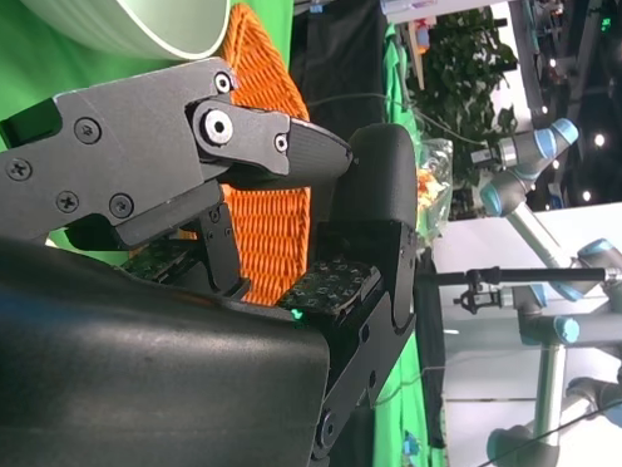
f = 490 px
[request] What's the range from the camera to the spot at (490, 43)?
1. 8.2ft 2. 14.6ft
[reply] 2. 14.6ft
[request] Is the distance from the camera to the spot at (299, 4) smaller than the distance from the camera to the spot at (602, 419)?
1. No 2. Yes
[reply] 2. Yes
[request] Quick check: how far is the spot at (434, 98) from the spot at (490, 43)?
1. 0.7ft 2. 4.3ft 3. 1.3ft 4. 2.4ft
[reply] 4. 2.4ft
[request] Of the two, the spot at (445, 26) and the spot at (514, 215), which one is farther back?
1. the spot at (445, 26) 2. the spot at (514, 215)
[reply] 1. the spot at (445, 26)
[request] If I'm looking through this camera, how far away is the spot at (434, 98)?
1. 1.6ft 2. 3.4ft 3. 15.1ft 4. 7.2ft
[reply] 3. 15.1ft
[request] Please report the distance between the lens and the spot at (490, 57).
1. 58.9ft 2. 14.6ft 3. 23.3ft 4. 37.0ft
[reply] 2. 14.6ft
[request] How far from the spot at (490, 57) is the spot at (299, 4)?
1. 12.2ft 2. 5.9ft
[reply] 1. 12.2ft
